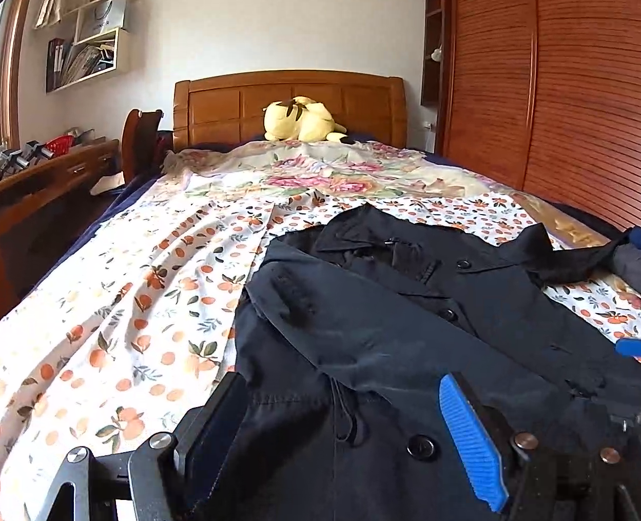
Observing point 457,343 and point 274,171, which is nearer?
point 457,343

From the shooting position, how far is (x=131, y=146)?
0.981m

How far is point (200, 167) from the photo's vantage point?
1.313 metres

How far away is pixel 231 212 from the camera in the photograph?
67.4 centimetres

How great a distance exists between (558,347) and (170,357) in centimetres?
42.6

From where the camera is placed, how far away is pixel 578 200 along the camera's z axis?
78.1 centimetres

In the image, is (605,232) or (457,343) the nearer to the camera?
(457,343)

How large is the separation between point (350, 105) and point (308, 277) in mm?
1666

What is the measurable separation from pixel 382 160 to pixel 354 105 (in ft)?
1.954

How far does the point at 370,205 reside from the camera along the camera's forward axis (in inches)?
25.74

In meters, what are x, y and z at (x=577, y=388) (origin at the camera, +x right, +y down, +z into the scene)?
(0.249, 0.117, 0.212)

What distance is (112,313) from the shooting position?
334mm

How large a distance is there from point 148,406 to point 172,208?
664 mm

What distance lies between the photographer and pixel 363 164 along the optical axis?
135.8 centimetres

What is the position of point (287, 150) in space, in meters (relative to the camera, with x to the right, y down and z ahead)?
(-0.159, -0.520, 1.429)

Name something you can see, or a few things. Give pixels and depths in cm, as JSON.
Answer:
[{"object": "bed", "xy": [95, 343], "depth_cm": 29.4}, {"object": "headboard", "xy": [289, 83], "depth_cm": 163.4}, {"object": "orange-print sheet", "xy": [146, 287], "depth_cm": 39.2}]

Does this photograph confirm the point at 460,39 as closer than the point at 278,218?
No

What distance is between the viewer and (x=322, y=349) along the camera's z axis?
0.955 ft
